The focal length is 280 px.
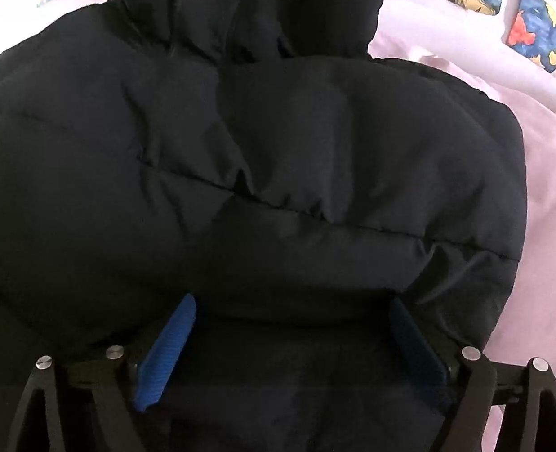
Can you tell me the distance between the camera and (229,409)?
7.7cm

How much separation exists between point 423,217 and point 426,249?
14mm

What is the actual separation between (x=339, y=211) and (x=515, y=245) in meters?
0.10

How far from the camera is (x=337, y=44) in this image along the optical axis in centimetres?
15.6

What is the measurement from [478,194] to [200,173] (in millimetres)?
128

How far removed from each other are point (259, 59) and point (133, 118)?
0.11m

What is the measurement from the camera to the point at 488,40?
9.08 inches

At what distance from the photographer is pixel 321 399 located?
0.08 metres

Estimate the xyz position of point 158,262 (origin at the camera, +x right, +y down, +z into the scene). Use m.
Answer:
(-0.050, 0.015, 0.107)

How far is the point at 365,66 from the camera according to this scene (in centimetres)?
13.1

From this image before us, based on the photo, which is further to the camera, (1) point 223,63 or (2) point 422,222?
(1) point 223,63

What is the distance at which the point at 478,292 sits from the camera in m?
0.10

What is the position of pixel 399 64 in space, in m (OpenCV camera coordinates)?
(0.090, -0.122, 0.168)

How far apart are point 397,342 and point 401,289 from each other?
0.02 m

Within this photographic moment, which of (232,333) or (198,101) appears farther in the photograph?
(198,101)

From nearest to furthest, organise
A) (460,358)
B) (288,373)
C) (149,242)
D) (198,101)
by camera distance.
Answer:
(460,358)
(288,373)
(149,242)
(198,101)

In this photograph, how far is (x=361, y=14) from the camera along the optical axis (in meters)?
0.14

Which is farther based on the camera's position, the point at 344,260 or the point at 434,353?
the point at 344,260

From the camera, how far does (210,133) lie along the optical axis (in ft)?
0.40

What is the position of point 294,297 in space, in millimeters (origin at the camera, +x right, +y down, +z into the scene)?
(6, 28, 104)

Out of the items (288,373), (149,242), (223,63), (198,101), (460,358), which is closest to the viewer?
(460,358)

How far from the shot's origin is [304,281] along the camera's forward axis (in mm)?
104

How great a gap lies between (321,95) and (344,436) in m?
0.14
